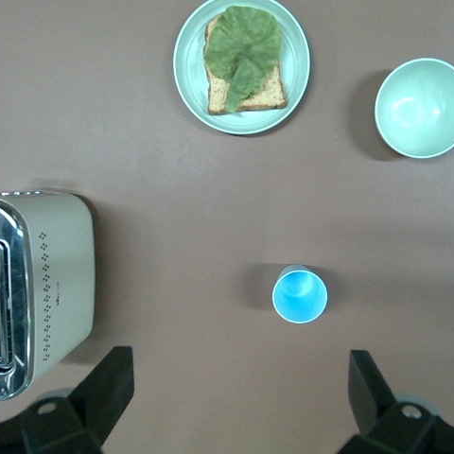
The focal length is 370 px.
> To close the gap between the toaster and the light-blue cup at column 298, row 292 by moving only the light-blue cup, which way should the arm slide it in the image, left or right? Format: JSON
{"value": "left"}
> If this photo were mirrored left-to-right, would the light-blue cup then appear to the right of the toaster? Format: JSON
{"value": "no"}
